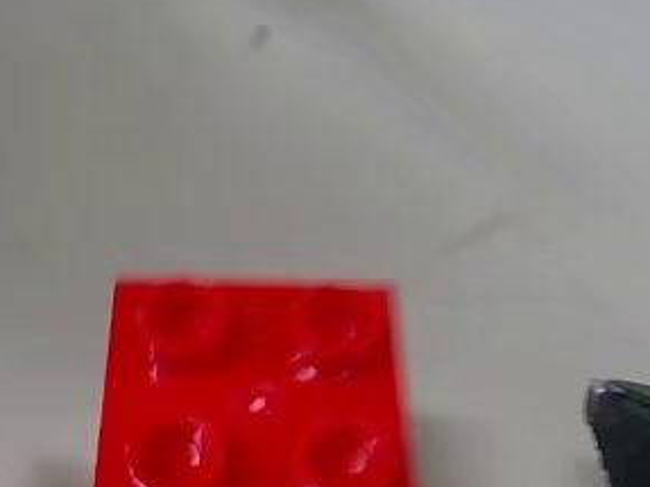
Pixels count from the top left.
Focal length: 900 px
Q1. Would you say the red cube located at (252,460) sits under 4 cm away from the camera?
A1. no

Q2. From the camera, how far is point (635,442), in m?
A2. about 0.095 m

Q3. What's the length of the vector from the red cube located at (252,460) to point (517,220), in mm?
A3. about 88 mm

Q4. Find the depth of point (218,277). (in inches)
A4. about 5.8 in

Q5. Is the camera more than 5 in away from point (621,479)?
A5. no

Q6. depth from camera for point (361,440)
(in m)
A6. about 0.097 m

